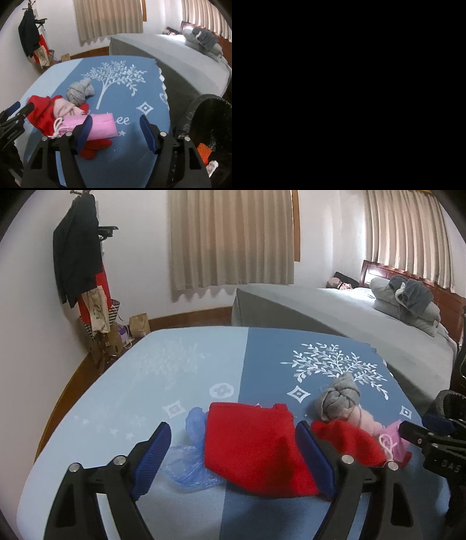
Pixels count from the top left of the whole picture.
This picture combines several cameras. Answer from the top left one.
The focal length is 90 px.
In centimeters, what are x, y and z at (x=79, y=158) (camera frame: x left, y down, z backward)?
(5.8, 10.1, -10.5)

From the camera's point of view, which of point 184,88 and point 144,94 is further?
point 184,88

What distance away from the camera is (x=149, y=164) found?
0.091 meters

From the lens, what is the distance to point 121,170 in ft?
0.299

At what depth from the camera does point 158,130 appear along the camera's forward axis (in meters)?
0.079

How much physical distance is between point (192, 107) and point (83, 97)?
0.221 metres

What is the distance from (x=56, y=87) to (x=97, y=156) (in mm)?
263

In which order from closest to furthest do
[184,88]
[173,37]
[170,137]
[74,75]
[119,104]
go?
[170,137] < [119,104] < [74,75] < [184,88] < [173,37]

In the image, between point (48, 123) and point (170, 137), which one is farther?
point (48, 123)

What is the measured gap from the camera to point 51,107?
0.125 metres

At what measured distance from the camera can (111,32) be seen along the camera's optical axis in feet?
5.322

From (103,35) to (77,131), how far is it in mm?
2068

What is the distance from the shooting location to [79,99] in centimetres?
16.5

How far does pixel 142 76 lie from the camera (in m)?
0.245

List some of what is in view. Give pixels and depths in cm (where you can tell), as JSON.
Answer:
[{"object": "orange scrap", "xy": [203, 153]}, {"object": "white cord", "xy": [58, 126]}, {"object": "bin", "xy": [209, 115]}, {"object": "grey knitted ball", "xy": [81, 92], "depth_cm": 16.3}, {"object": "pink pack", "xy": [100, 127], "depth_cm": 11.8}]

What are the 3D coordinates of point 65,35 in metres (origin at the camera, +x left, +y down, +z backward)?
(1.117, -1.303, -1.386)

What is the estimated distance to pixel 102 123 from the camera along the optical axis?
122 mm
